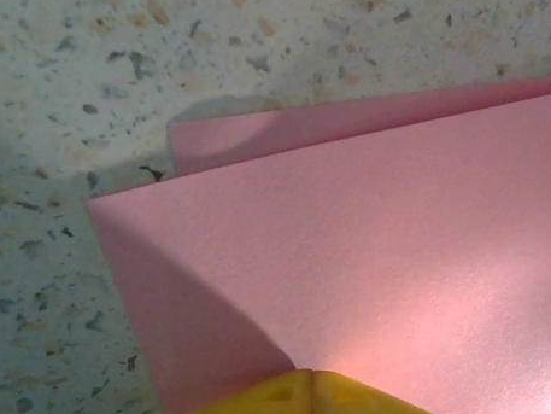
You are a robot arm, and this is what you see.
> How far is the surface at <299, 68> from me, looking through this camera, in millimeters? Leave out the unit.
74
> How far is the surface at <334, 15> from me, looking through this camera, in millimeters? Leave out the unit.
74
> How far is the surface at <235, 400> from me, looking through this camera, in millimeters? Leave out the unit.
77
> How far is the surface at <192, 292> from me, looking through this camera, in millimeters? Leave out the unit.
79
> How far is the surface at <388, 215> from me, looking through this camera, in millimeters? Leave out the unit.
87
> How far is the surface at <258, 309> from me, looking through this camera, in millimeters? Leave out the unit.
83
